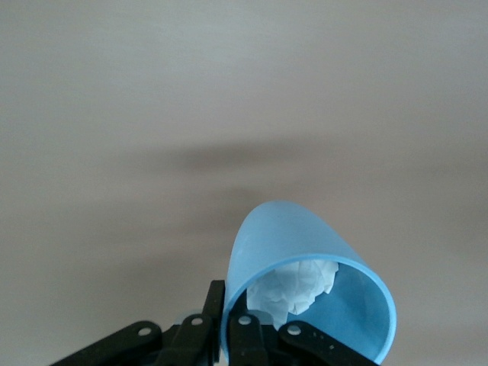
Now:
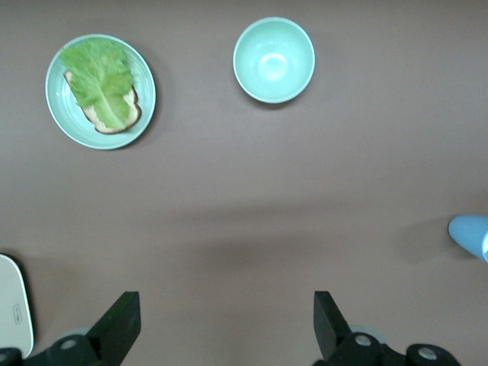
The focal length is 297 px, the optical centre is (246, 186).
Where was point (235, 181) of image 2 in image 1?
[93, 122]
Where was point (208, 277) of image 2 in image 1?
[73, 270]
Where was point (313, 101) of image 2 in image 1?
out of view
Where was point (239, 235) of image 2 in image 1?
[112, 208]
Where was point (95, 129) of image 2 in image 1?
out of view
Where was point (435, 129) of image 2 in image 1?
[415, 34]
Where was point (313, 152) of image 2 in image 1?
[218, 71]
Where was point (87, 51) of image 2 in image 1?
out of view
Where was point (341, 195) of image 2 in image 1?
[266, 143]
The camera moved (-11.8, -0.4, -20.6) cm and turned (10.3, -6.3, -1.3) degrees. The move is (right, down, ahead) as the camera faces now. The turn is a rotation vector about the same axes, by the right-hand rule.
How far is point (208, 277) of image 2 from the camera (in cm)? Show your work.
Same point in image 1: (73, 270)
Lens distortion: small
Corrected for the turn = (73, 270) rotated by (-10.3, 6.3, 1.3) degrees = (102, 321)
Shift in x = 102 − 208 = -106 px
Pixels from centre = 102 − 246 = -144 px
Depth = (focal length × move right − pixels from centre × move ahead) ÷ shift = (297 × (-11.8) − (-144) × (-20.6)) ÷ (-106) = (-3504.6 − 2966.4) ÷ (-106) = -6471 ÷ (-106) = 61.0 cm
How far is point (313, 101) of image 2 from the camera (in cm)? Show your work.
Same point in image 1: out of view, so can't triangulate
Depth ≈ 54.7 cm
